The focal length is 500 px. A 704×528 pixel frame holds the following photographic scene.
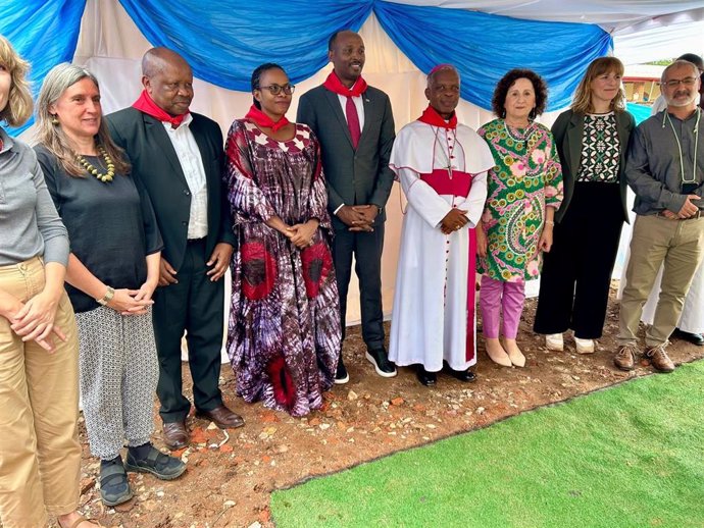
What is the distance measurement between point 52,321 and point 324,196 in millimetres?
1501

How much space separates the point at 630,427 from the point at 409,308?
1.42 m

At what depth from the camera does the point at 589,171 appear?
339 cm

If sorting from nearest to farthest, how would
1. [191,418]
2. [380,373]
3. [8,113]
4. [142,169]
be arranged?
1. [8,113]
2. [142,169]
3. [191,418]
4. [380,373]

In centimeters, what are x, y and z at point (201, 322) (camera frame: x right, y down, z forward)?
(-78, 30, 259)

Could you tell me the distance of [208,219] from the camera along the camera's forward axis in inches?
97.6

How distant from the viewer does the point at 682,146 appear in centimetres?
323

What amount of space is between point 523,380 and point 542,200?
1210 mm

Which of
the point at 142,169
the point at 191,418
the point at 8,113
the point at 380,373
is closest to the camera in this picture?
the point at 8,113

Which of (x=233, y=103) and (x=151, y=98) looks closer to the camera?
(x=151, y=98)

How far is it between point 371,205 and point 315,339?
0.87 m

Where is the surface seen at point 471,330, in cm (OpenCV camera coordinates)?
(77, 43, 324)

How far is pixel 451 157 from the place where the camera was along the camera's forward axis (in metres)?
3.02

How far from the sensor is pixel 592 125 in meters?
3.37

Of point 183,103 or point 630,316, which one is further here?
point 630,316

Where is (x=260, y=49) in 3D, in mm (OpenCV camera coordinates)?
(-583, -1370, 3213)

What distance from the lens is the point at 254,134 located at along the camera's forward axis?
257 centimetres

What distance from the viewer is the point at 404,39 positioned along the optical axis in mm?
3752

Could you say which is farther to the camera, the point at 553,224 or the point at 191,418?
the point at 553,224

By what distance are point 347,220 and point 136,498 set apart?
5.81 ft

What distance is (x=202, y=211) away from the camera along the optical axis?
2449 mm

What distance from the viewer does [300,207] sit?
2689 mm

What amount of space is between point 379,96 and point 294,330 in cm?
150
